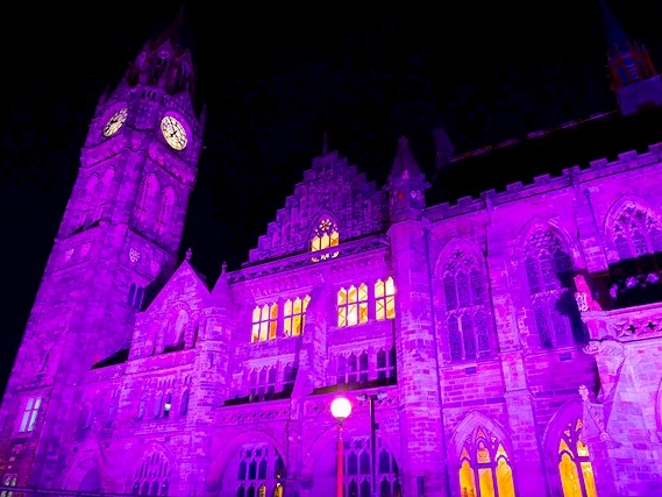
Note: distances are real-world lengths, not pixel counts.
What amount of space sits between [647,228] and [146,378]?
1049 inches

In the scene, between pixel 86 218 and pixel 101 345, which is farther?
pixel 86 218

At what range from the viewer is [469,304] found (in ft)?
72.3

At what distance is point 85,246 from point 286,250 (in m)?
18.0

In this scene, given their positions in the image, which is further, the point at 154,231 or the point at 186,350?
the point at 154,231

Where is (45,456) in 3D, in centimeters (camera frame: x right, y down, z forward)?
(-1679, 1229, 3005)

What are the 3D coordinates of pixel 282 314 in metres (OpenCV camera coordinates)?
(-2.65, 3.62, 27.36)

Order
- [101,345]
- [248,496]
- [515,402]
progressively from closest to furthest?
[515,402], [248,496], [101,345]

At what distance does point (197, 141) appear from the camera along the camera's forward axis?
47835 millimetres

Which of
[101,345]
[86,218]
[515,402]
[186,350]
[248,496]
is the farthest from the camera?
[86,218]

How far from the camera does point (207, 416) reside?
25207 mm

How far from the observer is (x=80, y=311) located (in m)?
34.4

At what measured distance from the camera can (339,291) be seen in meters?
26.1

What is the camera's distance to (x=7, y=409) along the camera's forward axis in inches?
1353

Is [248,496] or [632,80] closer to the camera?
[248,496]

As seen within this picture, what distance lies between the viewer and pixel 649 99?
101 ft

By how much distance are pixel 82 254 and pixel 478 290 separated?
29.7 meters

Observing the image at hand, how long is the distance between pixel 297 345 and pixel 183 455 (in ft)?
24.8

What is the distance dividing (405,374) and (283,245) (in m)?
12.2

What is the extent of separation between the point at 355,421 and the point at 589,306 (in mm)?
10640

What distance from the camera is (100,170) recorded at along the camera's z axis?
42130mm

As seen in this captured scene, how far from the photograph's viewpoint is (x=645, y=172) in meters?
19.9

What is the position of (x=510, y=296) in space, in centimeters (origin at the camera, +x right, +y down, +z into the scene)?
(752, 200, 2076)
